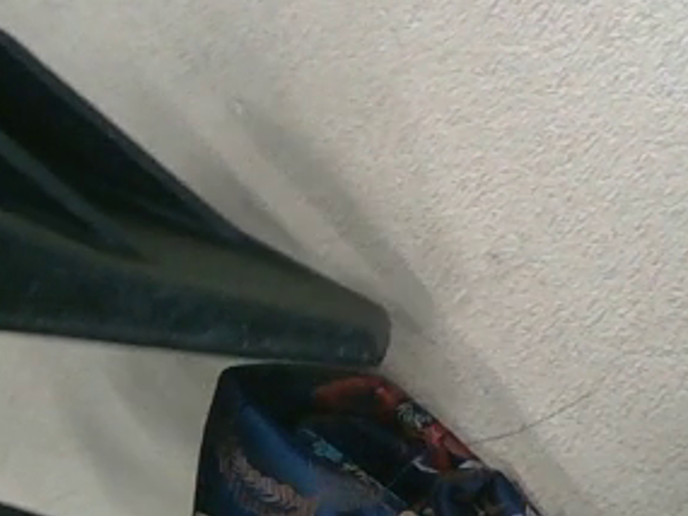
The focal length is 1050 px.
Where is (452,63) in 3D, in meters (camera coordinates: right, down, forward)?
(0.016, -0.028, 0.157)

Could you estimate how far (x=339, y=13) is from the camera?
174mm

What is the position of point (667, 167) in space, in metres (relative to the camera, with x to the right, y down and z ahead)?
(0.042, -0.012, 0.132)

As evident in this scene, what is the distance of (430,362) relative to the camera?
0.165m

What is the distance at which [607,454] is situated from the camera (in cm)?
14.2

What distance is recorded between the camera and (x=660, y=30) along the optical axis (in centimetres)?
13.2

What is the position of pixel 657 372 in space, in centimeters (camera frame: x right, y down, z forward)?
(4.2, 1.5, 13.6)

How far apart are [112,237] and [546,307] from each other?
0.194ft

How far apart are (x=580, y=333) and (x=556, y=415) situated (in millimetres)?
13

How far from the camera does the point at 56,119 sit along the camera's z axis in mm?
165

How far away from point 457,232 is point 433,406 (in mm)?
28

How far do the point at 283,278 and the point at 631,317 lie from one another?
0.161 feet

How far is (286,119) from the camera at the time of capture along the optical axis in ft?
0.607

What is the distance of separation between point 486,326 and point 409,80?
0.039 metres

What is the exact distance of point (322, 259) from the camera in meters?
0.181

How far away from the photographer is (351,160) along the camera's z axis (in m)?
0.174

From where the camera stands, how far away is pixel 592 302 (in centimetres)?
14.2
